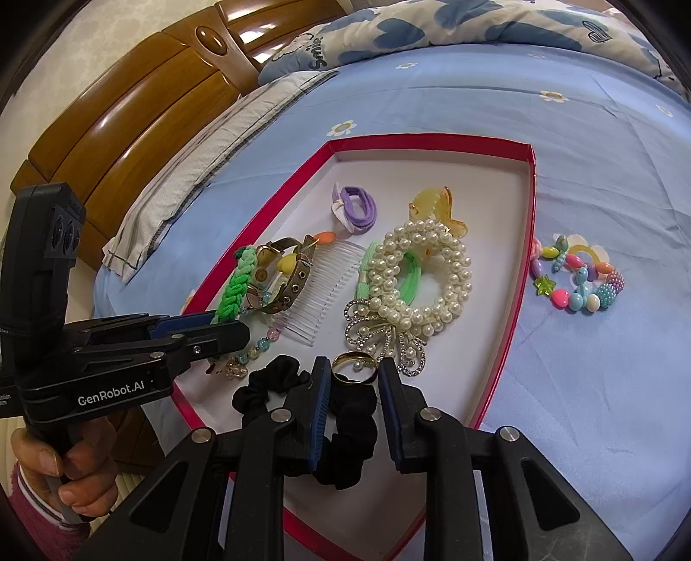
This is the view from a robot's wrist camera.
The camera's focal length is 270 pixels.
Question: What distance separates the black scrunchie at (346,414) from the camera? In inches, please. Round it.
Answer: The depth is 4 in.

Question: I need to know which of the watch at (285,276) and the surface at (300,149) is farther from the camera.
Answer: The surface at (300,149) is further.

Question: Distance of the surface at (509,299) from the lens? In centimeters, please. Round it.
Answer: 13 cm.

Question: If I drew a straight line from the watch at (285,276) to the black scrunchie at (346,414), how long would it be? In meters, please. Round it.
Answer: Roughly 0.10 m in a straight line.

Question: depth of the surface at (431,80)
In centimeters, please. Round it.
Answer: Depth: 33 cm.

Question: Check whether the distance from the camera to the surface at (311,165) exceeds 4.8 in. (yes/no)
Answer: yes

